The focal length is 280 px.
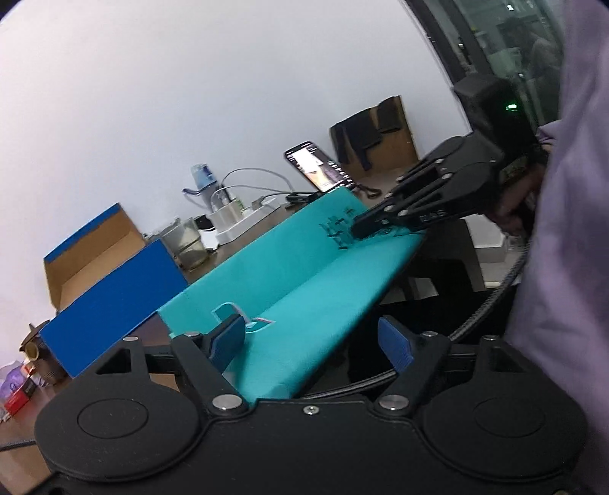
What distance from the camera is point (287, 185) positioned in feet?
3.657

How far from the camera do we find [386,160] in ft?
3.618

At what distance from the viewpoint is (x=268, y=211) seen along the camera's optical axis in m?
0.818

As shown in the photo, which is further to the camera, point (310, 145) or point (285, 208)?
point (285, 208)

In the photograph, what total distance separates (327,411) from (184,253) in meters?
0.611

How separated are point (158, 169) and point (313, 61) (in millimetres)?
939

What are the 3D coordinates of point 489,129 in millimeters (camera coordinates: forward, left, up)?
(152, -123, 83)

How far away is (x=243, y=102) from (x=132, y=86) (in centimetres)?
44.8

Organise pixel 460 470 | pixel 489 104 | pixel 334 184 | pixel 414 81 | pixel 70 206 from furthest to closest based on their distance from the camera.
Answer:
pixel 414 81 → pixel 70 206 → pixel 334 184 → pixel 489 104 → pixel 460 470

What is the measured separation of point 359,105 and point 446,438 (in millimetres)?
1422

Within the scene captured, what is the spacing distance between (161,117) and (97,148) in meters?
0.250

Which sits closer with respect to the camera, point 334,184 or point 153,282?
point 153,282

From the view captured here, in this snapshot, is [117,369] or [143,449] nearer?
[143,449]

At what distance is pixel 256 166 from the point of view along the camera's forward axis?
1034 millimetres

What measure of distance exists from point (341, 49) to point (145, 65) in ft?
2.918

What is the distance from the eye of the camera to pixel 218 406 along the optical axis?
56 mm

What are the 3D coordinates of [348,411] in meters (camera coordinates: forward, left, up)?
(0.057, -0.009, -0.037)

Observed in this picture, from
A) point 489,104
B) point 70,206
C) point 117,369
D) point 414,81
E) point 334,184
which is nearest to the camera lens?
point 117,369

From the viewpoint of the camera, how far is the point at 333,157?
125.0 cm

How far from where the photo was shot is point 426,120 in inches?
43.95

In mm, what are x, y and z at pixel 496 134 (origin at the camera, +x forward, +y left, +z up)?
(147, -125, 77)

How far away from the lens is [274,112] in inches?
42.36

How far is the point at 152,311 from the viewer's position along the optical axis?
1.436ft
